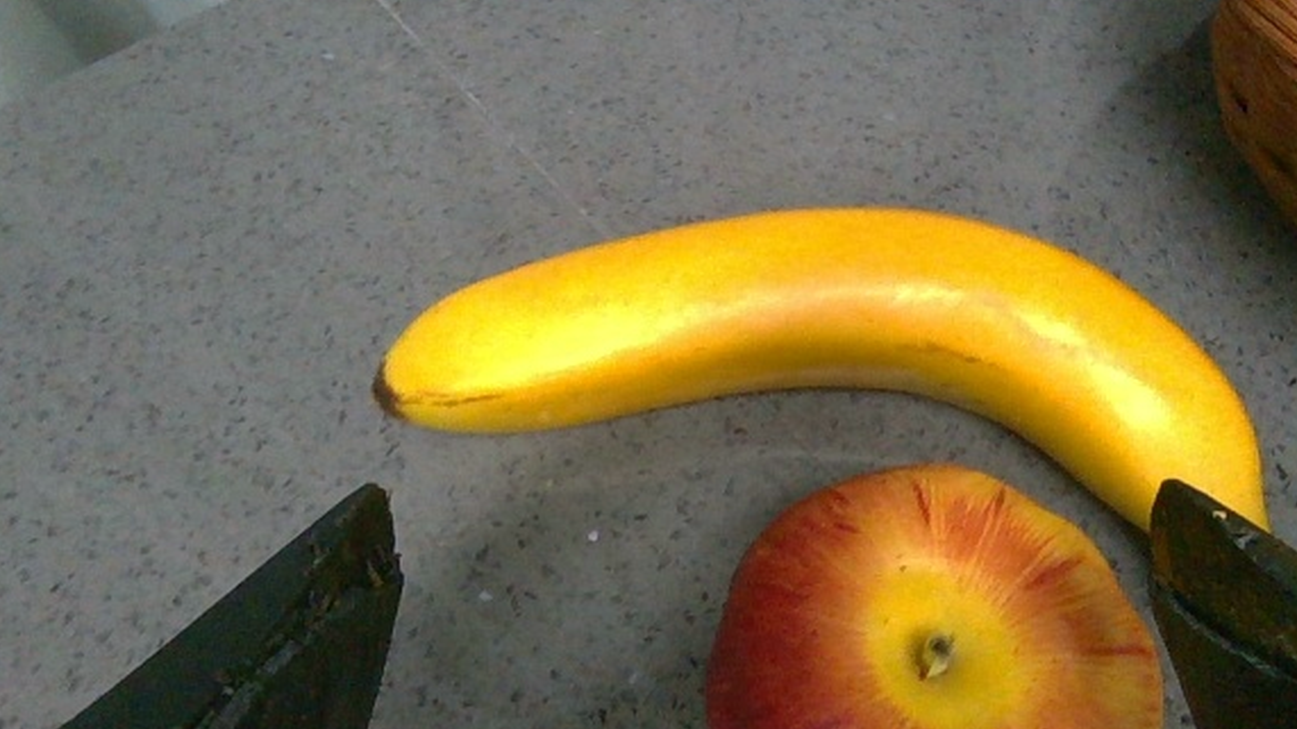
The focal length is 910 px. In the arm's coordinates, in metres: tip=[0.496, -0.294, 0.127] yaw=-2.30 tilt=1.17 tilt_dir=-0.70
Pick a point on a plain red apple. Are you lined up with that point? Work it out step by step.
Plain red apple: at (934, 662)
Where the gripper would land if lowered straight down: (747, 612)
Gap right in the picture: about 0.027 m
Gap up in the picture: about -0.007 m
Picture right, in the arm's axes = (cos(yaw), sin(yaw)) = (cos(-2.30), sin(-2.30)) = (-0.666, -0.746)
Picture up, in the arm's axes = (-sin(yaw), cos(yaw)) = (0.746, -0.666)
Move = gap right * picture right + gap up * picture up = 0.027 * (-0.666, -0.746) + (-0.007) * (0.746, -0.666) = (-0.023, -0.015) m
Target = tip + move = (0.496, -0.294) + (-0.023, -0.015) = (0.473, -0.309) m
Distance to move = sqrt((-0.023)^2 + (-0.015)^2) = 0.027 m
Lined up (within 0.02 m)? 0.027 >= 0.02, so no
